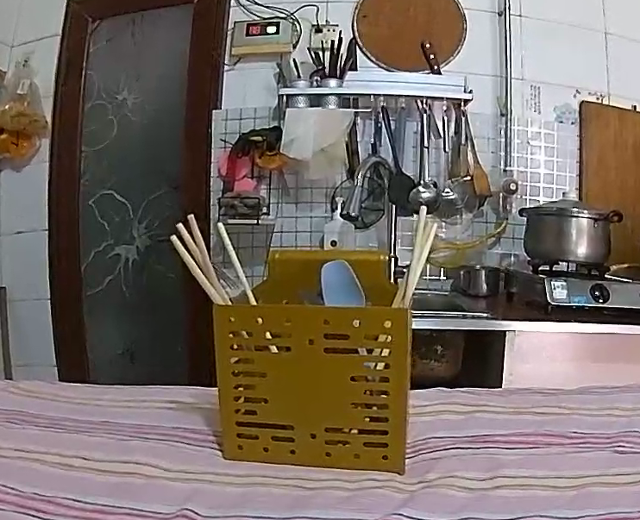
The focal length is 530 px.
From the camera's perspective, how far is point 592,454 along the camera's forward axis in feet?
1.24

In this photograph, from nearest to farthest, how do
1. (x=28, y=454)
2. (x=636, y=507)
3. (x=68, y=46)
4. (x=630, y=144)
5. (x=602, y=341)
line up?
(x=636, y=507) < (x=28, y=454) < (x=602, y=341) < (x=630, y=144) < (x=68, y=46)

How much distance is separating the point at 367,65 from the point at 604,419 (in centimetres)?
146.7

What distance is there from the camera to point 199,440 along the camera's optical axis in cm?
44.3

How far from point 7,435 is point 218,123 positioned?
141.9cm

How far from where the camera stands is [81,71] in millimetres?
1753

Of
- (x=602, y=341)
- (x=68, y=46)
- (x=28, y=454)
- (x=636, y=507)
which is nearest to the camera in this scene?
(x=636, y=507)

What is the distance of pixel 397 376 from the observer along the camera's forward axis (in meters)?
0.38

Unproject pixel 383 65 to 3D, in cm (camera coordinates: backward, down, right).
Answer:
(-166.1, -64.4, 18.8)

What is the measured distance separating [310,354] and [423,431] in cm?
13.7

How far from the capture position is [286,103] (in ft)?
5.25

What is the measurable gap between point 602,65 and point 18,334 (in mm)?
2349

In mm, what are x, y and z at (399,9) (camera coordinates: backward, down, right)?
(-1648, -858, 237)

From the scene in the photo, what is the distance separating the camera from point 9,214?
1.78 meters

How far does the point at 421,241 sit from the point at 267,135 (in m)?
1.19

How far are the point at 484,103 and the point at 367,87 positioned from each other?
0.39 meters

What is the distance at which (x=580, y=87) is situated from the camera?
5.387 ft

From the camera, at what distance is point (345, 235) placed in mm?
1638

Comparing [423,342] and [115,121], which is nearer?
[423,342]

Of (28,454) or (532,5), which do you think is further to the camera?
(532,5)

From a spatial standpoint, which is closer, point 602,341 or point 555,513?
point 555,513

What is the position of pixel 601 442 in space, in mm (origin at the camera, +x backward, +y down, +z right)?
(-397, 153, 246)

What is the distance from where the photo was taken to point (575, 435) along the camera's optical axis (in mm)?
417
